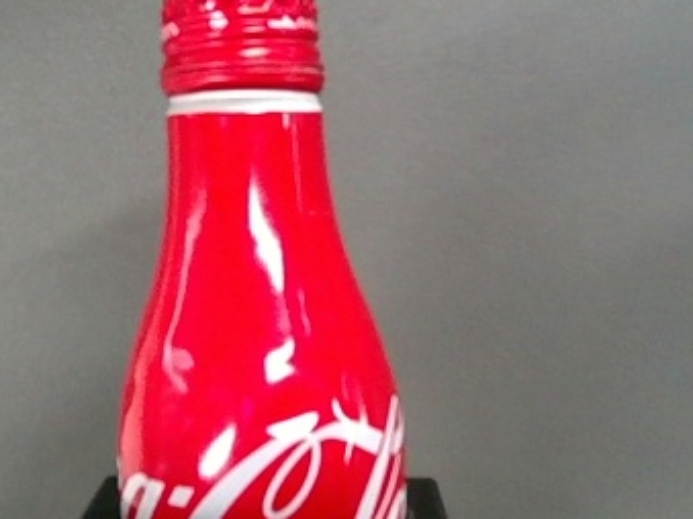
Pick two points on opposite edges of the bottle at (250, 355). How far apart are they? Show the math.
Real size ≈ 4.3 cm
Opposite edges: (133, 355), (385, 355)
Size in pixels = 385 - 133 = 252 px
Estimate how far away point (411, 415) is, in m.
0.289
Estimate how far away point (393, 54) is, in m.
0.276
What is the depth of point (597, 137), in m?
0.287
